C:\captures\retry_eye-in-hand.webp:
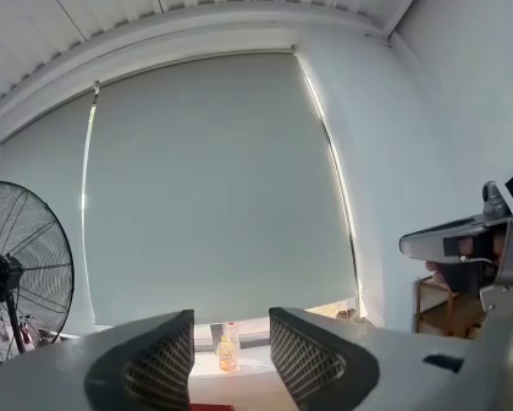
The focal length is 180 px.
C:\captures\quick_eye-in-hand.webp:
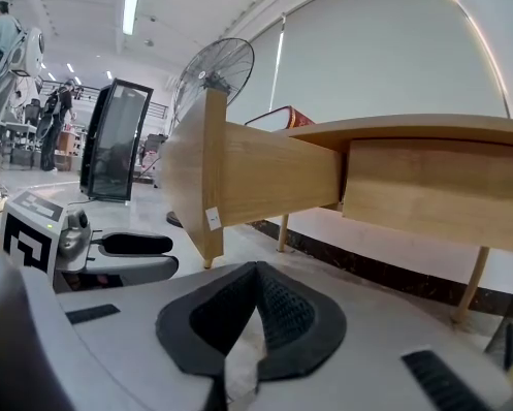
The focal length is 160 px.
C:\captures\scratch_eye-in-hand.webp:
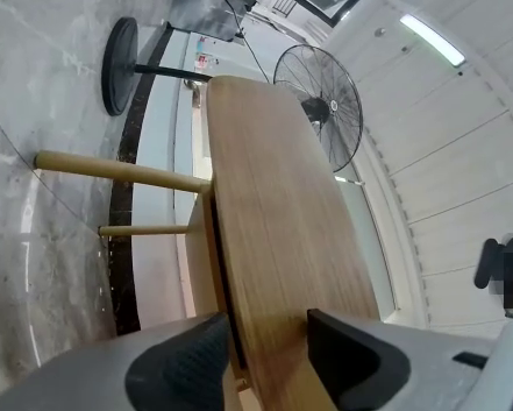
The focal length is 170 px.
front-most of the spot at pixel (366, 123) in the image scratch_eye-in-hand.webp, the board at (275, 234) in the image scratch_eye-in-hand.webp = the board at (275, 234) in the image scratch_eye-in-hand.webp
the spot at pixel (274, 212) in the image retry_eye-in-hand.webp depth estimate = 107.5cm
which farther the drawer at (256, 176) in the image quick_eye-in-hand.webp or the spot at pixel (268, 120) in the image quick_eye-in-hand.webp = the spot at pixel (268, 120) in the image quick_eye-in-hand.webp
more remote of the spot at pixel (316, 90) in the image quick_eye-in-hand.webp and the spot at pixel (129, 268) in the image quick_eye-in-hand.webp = the spot at pixel (316, 90) in the image quick_eye-in-hand.webp
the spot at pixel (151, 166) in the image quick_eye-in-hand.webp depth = 270.4cm
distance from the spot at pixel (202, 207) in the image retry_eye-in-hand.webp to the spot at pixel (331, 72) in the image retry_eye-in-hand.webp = 125.9cm
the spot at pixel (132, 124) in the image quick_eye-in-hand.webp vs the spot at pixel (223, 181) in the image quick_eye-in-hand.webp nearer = the spot at pixel (223, 181) in the image quick_eye-in-hand.webp
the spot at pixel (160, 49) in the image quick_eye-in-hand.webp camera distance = 205.4cm
